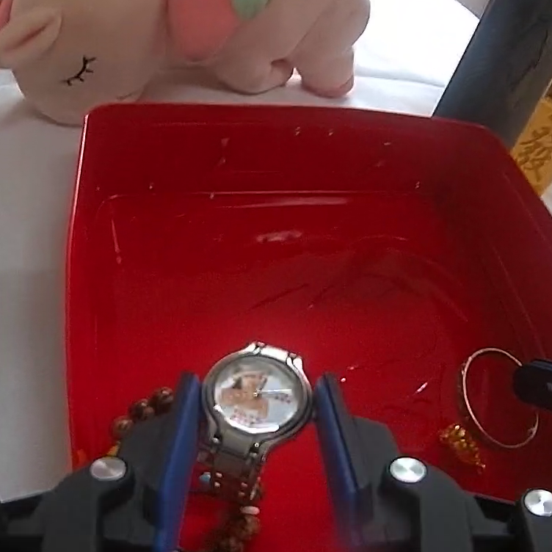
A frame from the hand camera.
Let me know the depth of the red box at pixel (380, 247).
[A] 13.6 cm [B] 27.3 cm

[B]

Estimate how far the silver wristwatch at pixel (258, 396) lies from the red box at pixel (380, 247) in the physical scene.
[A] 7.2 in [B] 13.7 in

[A]

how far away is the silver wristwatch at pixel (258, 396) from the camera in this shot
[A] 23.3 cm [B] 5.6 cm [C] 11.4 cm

[C]

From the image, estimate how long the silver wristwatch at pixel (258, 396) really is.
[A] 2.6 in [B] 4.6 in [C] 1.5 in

[C]

